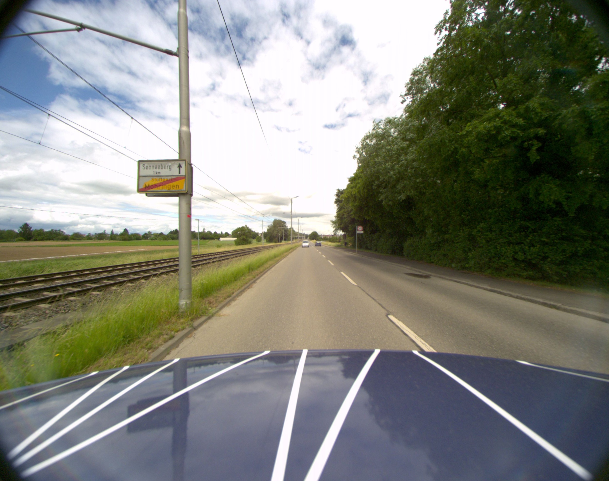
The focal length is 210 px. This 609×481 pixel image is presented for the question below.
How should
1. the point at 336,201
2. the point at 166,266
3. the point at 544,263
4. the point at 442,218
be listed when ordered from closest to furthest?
the point at 544,263, the point at 442,218, the point at 166,266, the point at 336,201

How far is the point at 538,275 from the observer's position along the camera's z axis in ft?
27.0

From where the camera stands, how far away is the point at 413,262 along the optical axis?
47.9ft

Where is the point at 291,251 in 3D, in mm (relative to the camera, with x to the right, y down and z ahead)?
(-1993, 1215, 30946)

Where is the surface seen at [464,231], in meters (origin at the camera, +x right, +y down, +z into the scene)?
(8.31, -0.58, 11.16)

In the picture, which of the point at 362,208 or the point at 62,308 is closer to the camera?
the point at 62,308

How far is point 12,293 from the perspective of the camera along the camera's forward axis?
7.26 meters

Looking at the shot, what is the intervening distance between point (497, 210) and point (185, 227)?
11650 millimetres

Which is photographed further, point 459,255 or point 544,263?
point 459,255

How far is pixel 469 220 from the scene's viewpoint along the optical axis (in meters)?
10.1

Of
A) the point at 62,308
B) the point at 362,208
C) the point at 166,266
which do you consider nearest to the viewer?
the point at 62,308

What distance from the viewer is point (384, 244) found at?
23764 millimetres

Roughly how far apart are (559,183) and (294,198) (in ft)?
104

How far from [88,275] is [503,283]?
1909 cm

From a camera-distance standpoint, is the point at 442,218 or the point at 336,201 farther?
the point at 336,201

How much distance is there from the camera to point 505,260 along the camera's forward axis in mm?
8390

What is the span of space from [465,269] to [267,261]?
436 inches

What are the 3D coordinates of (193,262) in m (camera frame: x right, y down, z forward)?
(-8.32, 1.45, 15.93)

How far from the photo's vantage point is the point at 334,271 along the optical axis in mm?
11267

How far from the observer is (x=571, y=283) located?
7930 mm

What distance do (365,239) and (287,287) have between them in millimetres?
26783

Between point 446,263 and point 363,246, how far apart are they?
24.0m

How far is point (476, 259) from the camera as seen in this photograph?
960 centimetres
